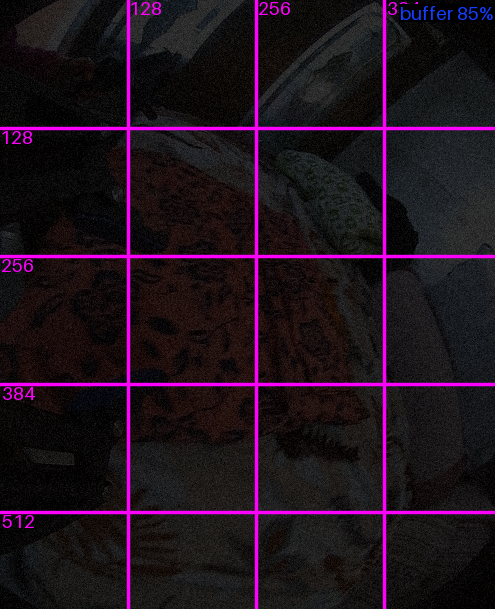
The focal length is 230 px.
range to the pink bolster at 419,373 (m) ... 0.446
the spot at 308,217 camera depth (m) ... 0.682
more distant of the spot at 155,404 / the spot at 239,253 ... spot at 239,253
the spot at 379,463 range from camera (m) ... 0.318
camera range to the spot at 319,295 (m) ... 0.429
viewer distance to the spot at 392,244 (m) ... 0.631
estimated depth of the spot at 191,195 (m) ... 0.375
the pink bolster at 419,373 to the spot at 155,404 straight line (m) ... 0.633
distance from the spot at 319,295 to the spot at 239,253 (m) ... 0.183
